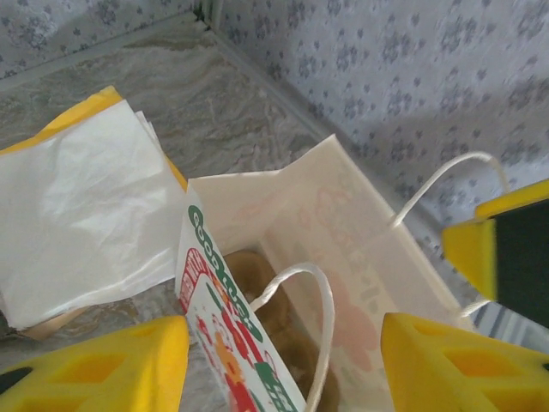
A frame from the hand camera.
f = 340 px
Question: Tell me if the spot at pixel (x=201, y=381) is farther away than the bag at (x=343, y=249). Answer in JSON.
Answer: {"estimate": true}

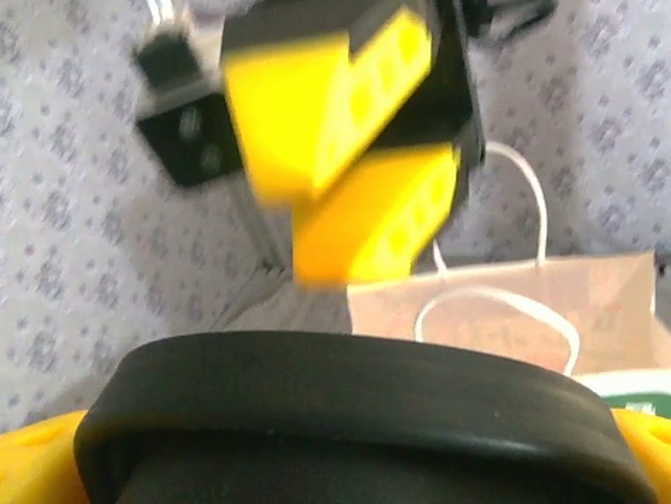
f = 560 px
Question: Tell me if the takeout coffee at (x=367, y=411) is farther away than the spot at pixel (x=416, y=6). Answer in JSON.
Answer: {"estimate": false}

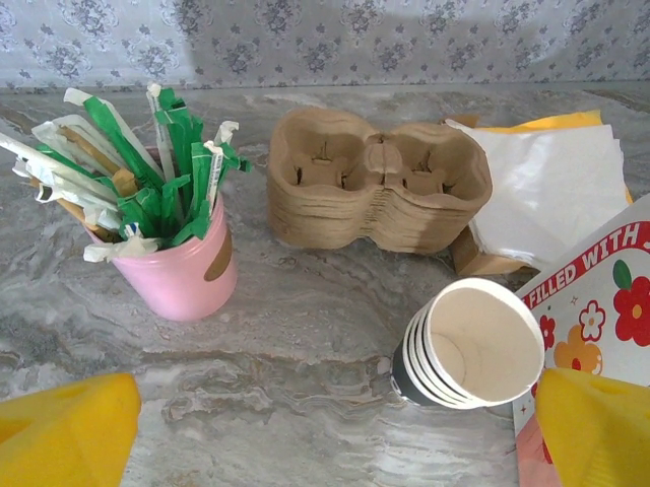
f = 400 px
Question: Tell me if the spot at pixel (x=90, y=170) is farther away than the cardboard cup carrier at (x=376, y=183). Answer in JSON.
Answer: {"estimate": false}

